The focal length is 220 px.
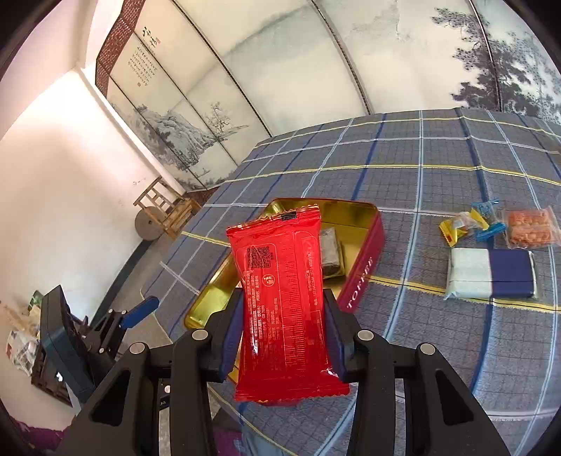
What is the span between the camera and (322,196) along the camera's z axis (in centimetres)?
36.0

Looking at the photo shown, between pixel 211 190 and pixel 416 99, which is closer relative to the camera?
pixel 416 99

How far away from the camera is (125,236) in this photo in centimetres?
241.5

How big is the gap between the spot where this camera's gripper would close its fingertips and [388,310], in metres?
0.125

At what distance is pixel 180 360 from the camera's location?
2.35 inches

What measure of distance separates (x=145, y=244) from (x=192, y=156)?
1.890m

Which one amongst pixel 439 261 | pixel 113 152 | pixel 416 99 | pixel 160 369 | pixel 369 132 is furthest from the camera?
pixel 113 152

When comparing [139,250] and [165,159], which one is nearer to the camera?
[165,159]

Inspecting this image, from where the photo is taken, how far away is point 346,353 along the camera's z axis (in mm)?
66

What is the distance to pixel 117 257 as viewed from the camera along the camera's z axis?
2360mm

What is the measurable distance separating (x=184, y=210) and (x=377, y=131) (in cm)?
182.3

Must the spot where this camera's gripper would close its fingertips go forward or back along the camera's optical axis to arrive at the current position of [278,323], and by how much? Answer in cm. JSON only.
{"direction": "back", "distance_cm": 2.9}

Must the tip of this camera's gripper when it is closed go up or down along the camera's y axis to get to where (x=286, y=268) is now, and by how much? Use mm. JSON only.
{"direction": "up", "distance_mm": 21}

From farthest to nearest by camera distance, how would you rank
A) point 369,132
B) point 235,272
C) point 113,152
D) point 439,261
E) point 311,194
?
point 113,152, point 369,132, point 311,194, point 235,272, point 439,261

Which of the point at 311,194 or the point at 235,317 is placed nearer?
the point at 235,317

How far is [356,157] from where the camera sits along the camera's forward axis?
1.287ft

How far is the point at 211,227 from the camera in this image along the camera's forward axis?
0.492 m

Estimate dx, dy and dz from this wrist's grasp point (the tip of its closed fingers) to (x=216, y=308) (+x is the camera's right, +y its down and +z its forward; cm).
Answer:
(-9.3, 6.3, 15.7)

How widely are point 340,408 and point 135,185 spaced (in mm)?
3191

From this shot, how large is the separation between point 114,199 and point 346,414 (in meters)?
3.166

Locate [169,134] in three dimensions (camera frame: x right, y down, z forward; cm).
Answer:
(-83.3, -77.3, 132.5)

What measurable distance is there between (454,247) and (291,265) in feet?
0.602

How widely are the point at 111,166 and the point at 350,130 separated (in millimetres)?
3002

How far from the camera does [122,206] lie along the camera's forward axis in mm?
2325

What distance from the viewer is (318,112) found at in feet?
2.387

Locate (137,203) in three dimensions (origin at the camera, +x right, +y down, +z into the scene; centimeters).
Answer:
(-139.4, -33.1, 174.7)

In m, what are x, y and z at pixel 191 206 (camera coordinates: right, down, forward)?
(-0.836, -0.297, 1.876)
